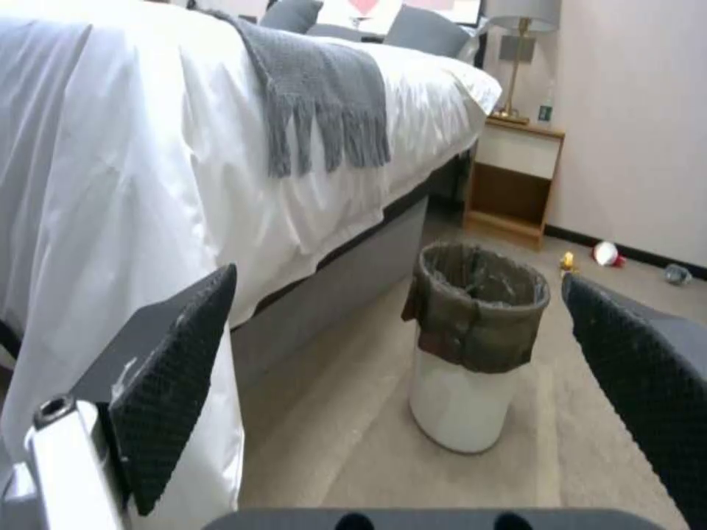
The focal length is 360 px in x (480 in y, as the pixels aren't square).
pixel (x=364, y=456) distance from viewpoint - 64.7 cm.
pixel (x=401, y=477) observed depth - 62.2 cm.
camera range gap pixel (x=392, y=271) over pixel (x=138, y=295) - 88.1 cm.
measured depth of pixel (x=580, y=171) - 181.3 cm.
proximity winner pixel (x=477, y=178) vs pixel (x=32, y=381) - Pixel (x=32, y=381).
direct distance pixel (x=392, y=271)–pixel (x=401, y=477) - 66.4 cm.
